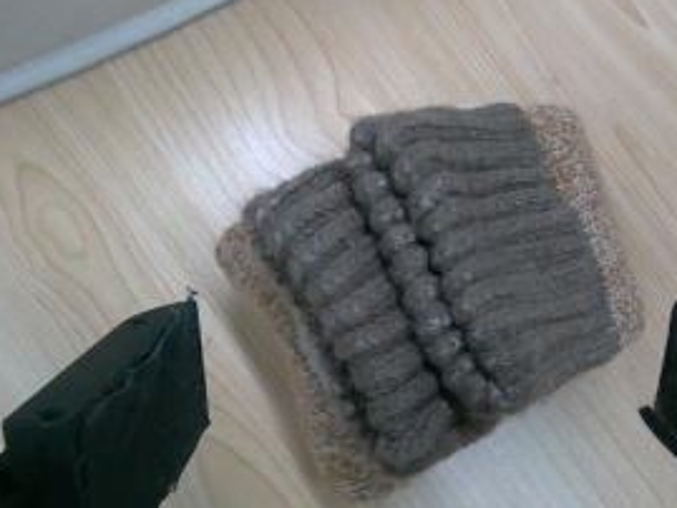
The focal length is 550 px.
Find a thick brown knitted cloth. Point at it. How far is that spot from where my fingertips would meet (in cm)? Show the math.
Where the fingertips would meet: pixel (427, 323), depth: about 11.2 cm
Thick brown knitted cloth: pixel (426, 257), depth: about 13.6 cm
Ahead = object depth - fingertip depth = 13.6 - 11.2 = 2.4 cm
Right of the fingertips: about 0.2 cm
Down from the fingertips: about -1.5 cm
Total distance = sqrt(ahead^2 + right^2 + down^2) = sqrt(2.4^2 + 0.2^2 + (-1.5)^2) = 2.8 cm
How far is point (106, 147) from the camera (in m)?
0.217
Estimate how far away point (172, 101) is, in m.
0.226
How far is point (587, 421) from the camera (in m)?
0.215
